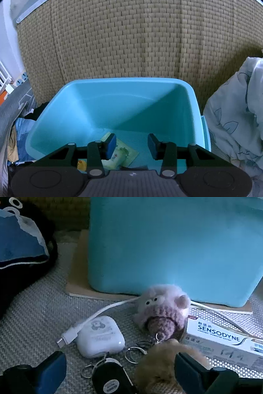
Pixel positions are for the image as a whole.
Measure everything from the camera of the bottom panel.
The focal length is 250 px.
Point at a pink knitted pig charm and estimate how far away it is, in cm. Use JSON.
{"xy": [162, 311], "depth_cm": 22.7}
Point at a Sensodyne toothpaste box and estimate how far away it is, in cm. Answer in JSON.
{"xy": [235, 344], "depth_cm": 22.5}
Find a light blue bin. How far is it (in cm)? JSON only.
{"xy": [177, 233], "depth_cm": 23.9}
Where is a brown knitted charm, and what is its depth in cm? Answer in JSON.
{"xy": [165, 387], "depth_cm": 16.7}
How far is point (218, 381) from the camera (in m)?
0.09
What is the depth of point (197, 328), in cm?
23.6
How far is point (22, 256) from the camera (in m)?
0.27
